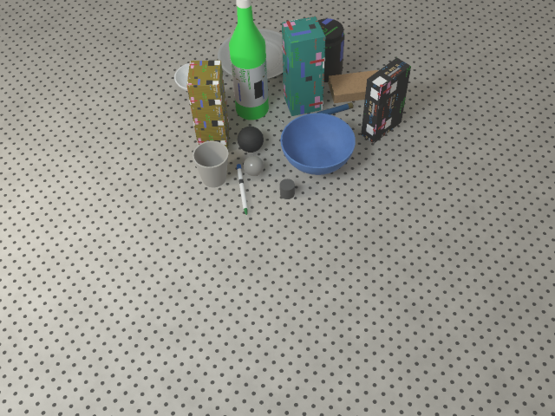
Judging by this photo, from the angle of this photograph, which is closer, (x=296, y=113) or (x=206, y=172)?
(x=206, y=172)

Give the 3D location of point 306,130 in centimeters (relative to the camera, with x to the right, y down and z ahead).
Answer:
(6.3, -16.9, 143.2)

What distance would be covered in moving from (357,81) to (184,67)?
413 millimetres

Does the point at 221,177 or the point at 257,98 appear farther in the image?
the point at 257,98

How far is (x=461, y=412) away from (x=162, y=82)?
3.251 ft

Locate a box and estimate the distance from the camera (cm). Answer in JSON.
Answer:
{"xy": [385, 100], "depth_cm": 135.3}

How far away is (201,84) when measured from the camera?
50.38 inches

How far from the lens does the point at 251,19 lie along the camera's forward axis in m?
1.310

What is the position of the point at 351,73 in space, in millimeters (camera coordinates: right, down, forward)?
(173, -315, 1540)

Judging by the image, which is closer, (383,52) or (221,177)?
(221,177)

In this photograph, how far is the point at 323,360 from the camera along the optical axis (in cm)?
114.1

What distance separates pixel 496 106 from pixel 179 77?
737mm

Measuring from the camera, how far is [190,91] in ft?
4.238

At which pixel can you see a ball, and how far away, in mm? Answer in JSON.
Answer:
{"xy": [253, 165], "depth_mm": 1362}

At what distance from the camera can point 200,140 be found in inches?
55.34

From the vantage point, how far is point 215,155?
1377 millimetres

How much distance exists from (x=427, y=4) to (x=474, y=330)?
940 millimetres

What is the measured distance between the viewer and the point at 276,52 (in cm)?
162.5

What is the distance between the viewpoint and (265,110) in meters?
1.493
